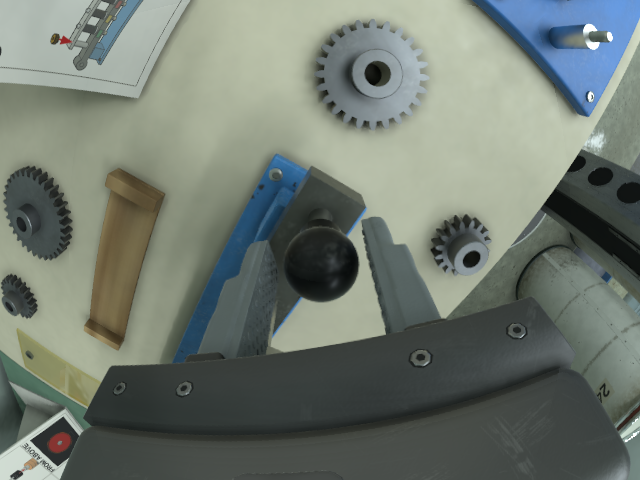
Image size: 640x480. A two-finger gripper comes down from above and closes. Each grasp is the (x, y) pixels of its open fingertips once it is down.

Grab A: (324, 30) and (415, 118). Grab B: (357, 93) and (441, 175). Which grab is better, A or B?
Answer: A

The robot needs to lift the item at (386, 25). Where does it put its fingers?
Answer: [[307, 57], [430, 95]]

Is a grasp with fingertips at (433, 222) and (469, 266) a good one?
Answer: Yes

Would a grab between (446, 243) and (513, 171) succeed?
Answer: No

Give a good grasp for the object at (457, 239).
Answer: [[429, 275], [489, 210]]

